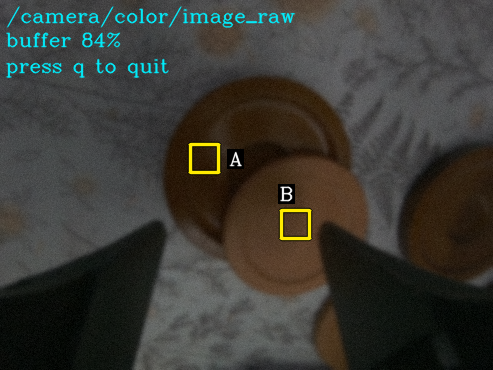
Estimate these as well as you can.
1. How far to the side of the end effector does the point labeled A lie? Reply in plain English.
2.0 cm to the left, roughly.
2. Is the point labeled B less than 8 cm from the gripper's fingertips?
yes
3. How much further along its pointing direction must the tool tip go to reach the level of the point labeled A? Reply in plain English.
About 3.5 cm.
